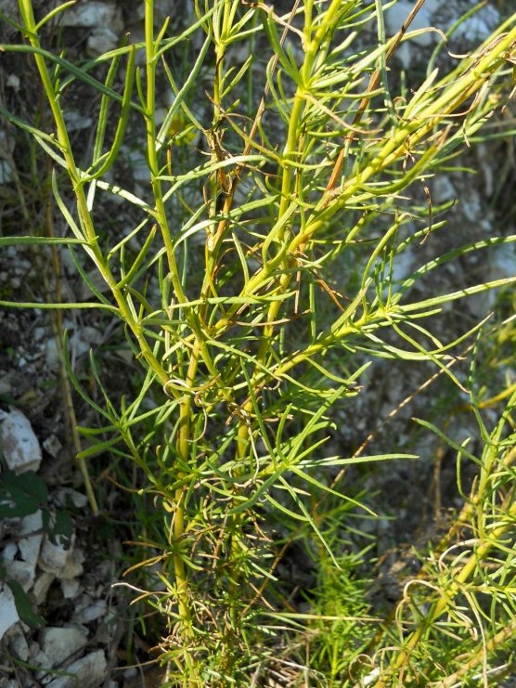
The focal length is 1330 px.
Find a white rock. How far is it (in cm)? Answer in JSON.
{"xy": [59, 645], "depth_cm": 116.3}
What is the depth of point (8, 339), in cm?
127.5
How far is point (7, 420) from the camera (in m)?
1.220
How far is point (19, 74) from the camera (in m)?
1.325
